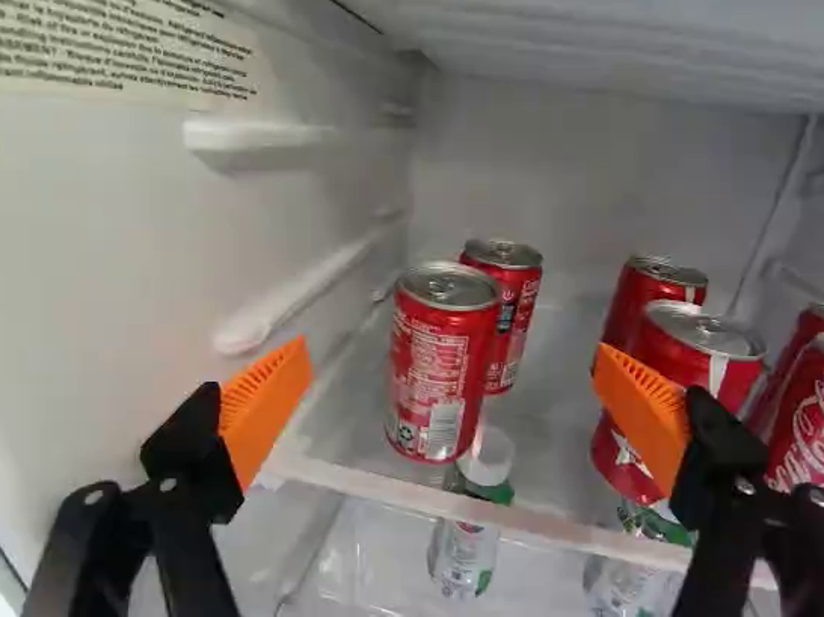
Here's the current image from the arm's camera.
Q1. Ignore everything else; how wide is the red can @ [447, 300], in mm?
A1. Approximately 49 millimeters.

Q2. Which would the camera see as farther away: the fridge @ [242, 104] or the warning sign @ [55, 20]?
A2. The fridge.

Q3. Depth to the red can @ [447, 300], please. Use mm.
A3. Approximately 175 millimeters.

